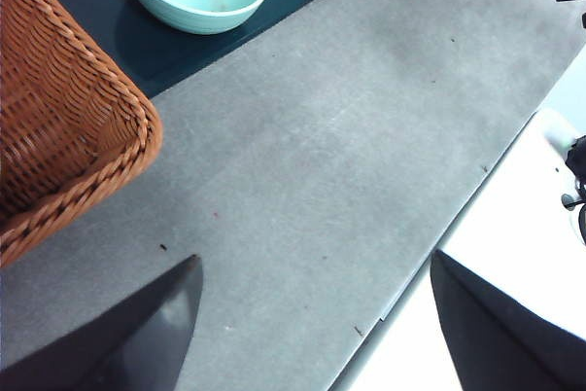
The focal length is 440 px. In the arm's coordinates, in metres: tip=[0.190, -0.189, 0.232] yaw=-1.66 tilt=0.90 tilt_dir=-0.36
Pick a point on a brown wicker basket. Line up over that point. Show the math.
Brown wicker basket: pixel (81, 131)
Spot straight below the gripper: (220, 344)
Offset right in the image ≈ -0.112 m
Offset up in the image ≈ 0.131 m
Image right, in the arm's axes = (cos(yaw), sin(yaw)) = (cos(-1.66), sin(-1.66)) = (-0.089, -0.996)
Image up, in the arm's axes = (-sin(yaw), cos(yaw)) = (0.996, -0.089)
Move = offset right × image right + offset up × image up = -0.112 × (-0.089, -0.996) + 0.131 × (0.996, -0.089) = (0.140, 0.100) m
Target = tip + move = (0.190, -0.189) + (0.140, 0.100) = (0.330, -0.089) m
Length of the move = √(0.140² + 0.100²) = 0.172 m
Lined up before moving (within 0.02 m)? 0.172 ≥ 0.02, so no
